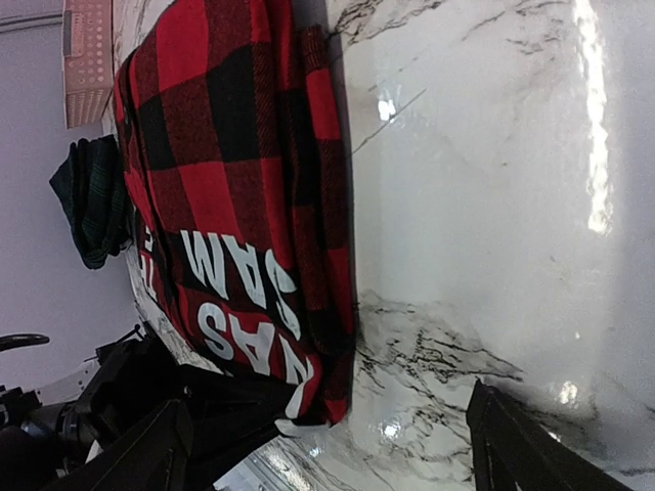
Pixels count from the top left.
which one closer to camera, the dark green garment seen at 92,199 or the shirt seen at 235,153? Return JSON.
Answer: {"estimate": "shirt"}
I'd like to know the distance between the shirt seen at 235,153 and the basket seen at 87,51. Report lengths in m. Return JSON.
Answer: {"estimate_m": 0.509}
Let me know the depth of the spot at pixel 189,117. Report lengths in m. Return JSON.
Answer: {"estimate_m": 0.145}
How distant is the spot at pixel 529,402 from the dark green garment seen at 92,199? Report lengths in m. Return JSON.
Answer: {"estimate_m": 0.555}
Camera-to-basket seen at 87,51 range? Report lengths in m. Return JSON.
Answer: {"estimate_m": 0.411}
Is the spot at pixel 398,189 nearer to the camera than the spot at pixel 223,169, or the other way round? Return JSON.
Answer: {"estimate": "spot at pixel 398,189"}
What's the depth to the spot at pixel 571,167? Report lengths in m. Return JSON.
Answer: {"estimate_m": 0.065}
